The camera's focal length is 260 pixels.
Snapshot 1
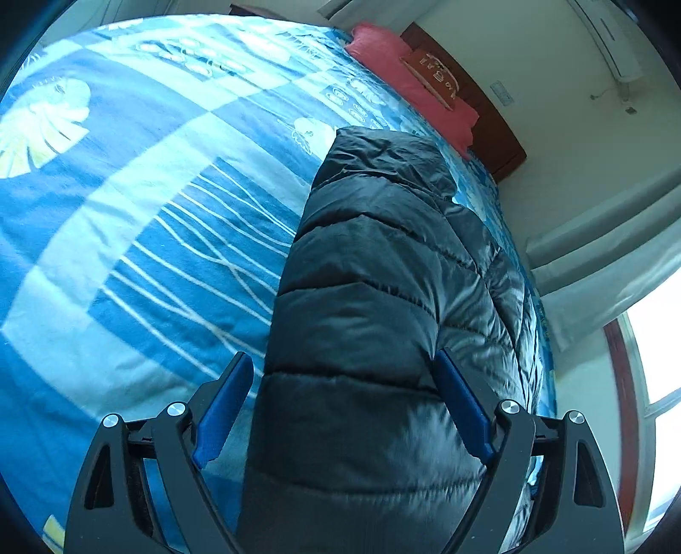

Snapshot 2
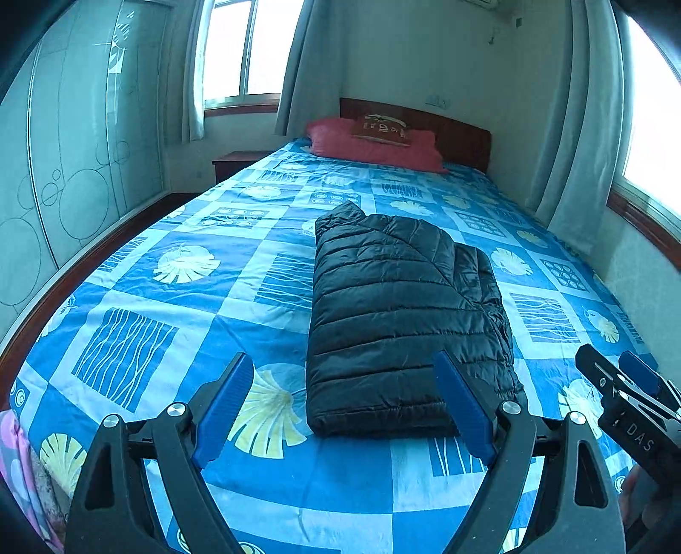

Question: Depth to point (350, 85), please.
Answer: 59.2 inches.

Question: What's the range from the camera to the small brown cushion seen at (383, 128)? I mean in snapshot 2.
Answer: 54.2 inches.

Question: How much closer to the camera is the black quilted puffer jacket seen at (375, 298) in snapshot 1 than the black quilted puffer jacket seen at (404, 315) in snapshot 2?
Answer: 6.6 inches.

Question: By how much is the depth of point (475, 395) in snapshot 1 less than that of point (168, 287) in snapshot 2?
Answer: 11.9 inches.

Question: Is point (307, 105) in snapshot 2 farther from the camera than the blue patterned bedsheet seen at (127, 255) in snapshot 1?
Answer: Yes.

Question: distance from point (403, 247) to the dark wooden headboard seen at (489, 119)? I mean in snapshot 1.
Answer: 69.5 inches.

